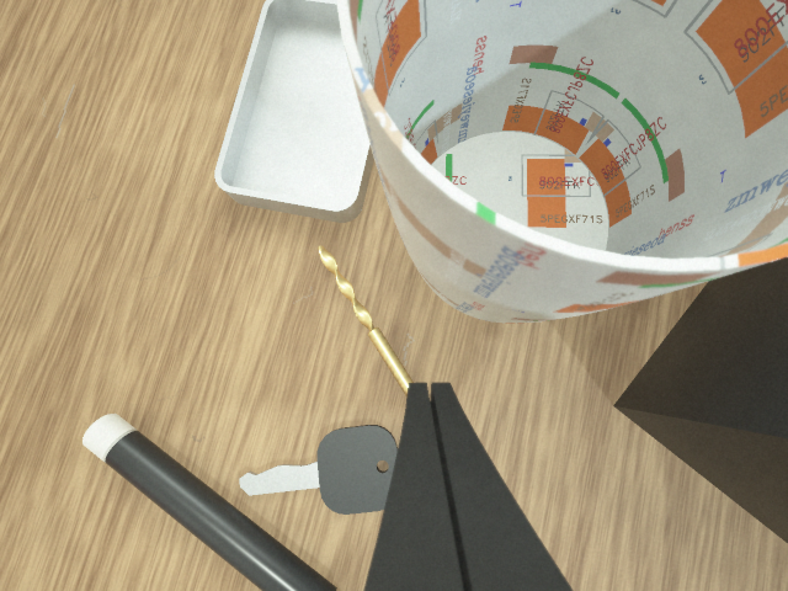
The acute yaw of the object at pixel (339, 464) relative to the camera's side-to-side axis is 7°.
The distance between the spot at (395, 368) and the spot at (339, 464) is 4 centimetres.
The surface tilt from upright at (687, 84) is 3°.
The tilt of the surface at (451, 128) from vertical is 6°.
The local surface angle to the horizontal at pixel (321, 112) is 0°.
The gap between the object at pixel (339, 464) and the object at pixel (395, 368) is 1 centimetre.
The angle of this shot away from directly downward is 11°.
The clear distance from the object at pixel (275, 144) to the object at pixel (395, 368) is 1 centimetre.
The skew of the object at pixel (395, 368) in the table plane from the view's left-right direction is 57°.
